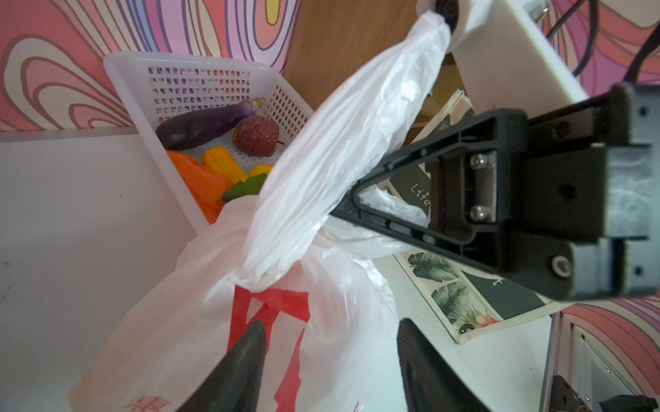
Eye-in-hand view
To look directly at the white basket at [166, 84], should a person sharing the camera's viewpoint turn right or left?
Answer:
Left
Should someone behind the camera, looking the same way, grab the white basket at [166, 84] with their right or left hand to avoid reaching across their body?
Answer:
Left
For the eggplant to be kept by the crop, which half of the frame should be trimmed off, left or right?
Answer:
Right
